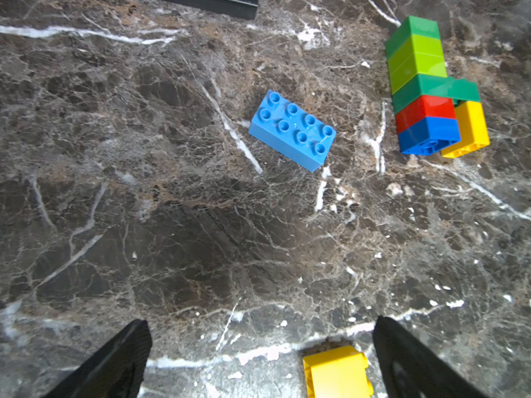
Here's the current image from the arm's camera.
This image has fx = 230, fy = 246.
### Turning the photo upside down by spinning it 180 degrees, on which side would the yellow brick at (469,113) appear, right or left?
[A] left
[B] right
[A]

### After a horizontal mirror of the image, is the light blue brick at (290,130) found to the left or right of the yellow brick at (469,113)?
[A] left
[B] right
[B]

